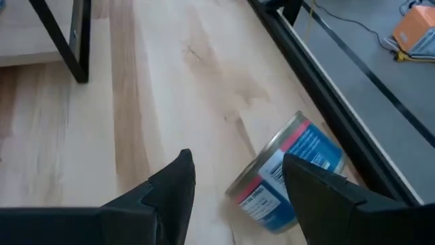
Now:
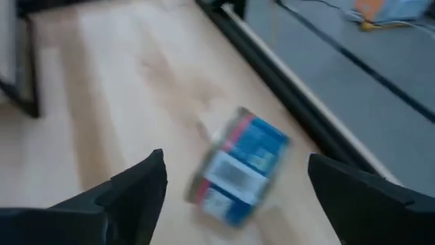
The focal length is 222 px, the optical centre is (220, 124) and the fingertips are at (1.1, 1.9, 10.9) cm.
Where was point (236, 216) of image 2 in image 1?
[280, 219]
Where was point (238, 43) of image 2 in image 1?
[285, 48]
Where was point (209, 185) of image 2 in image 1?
[260, 182]
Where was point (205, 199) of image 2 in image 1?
[251, 196]
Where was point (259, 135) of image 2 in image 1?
[315, 141]
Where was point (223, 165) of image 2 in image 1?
[280, 165]
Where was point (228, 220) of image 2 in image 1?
[268, 221]
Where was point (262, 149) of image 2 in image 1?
[317, 156]
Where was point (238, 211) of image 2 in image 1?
[282, 214]
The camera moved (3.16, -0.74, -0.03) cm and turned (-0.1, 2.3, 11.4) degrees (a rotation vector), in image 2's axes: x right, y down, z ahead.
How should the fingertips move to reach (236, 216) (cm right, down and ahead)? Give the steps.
Match in image 1: (280, 219)
Lens distortion: small
With the camera's turn undone = (280, 219) rotated by (0.1, -2.3, -11.4) degrees = (288, 205)
Disparity in x = 288 − 236 = 52 px
Pixels from centre = 288 − 220 = 68 px
Depth = (focal length × move right − pixels from centre × move ahead) / disparity = (222 × 3.16 − 68 × (-0.03)) / 52 = (701.52 − (-2.04)) / 52 = 703.56 / 52 = 13.5 cm
Right of the camera = (x − centre x) × depth / focal length = (236 − 220) × 13.5 / 222 = 1.0 cm
Down from the camera = (y − centre y) × depth / focal length = (216 − 124) × 13.5 / 222 = 5.6 cm
Offset = (right, down, depth) − fingertips = (1.0, 5.6, 13.5) − (1.1, 1.9, 10.9) = (-0.1, 3.7, 2.6) cm
Between the fingers? no
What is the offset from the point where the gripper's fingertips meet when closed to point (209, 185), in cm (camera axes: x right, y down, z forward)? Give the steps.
Match in image 1: (260, 182)
Lens distortion: small
With the camera's turn undone = (260, 182) rotated by (0.1, -2.3, -11.4) degrees = (261, 173)
Disparity in x = 261 − 209 = 52 px
Pixels from centre = 261 − 220 = 41 px
Depth = (focal length × move right − pixels from centre × move ahead) / disparity = (222 × 3.16 − 41 × (-0.03)) / 52 = (701.52 − (-1.23)) / 52 = 702.75 / 52 = 13.5 cm
Right of the camera = (x − centre x) × depth / focal length = (209 − 220) × 13.5 / 222 = -0.7 cm
Down from the camera = (y − centre y) × depth / focal length = (185 − 124) × 13.5 / 222 = 3.7 cm
Offset = (right, down, depth) − fingertips = (-0.7, 3.7, 13.5) − (1.1, 1.9, 10.9) = (-1.8, 1.8, 2.6) cm
Between the fingers? no
